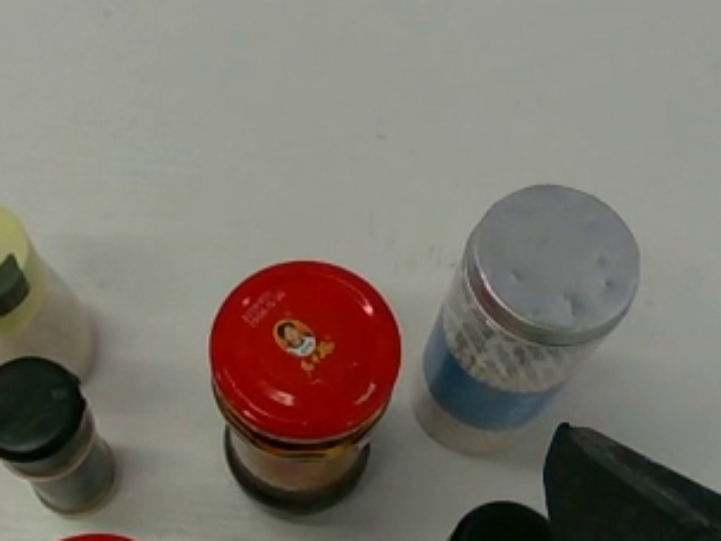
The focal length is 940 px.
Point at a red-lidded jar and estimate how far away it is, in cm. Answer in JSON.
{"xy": [302, 338], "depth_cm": 31.8}
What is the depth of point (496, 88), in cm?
52.4
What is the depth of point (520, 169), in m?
0.502
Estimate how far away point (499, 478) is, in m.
0.433
